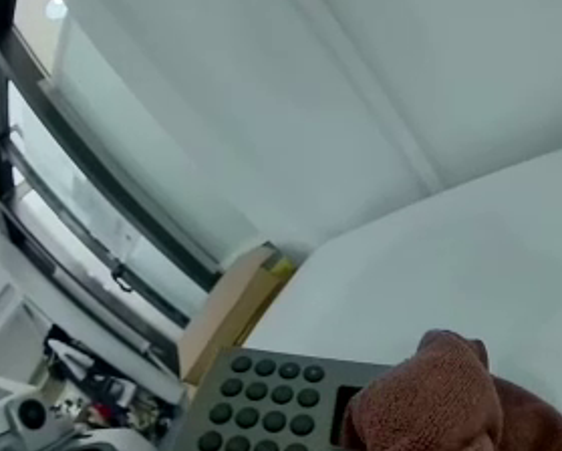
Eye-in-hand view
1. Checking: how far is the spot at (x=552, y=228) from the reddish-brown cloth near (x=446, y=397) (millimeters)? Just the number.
201
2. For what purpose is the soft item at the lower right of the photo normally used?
Wiping or drying things
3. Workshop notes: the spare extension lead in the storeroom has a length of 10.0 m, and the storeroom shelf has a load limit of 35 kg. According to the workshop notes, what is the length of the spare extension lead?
10.0 m
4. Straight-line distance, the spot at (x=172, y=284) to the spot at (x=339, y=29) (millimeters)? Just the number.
1762
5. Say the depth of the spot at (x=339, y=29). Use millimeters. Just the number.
401
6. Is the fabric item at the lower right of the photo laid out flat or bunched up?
The fabric item is bunched up.
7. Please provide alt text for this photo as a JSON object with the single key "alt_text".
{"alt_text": "A tilted view of a white surface with a brown cloth, a grey panel bearing rows of dark round shapes, and a cardboard-coloured object near a window."}
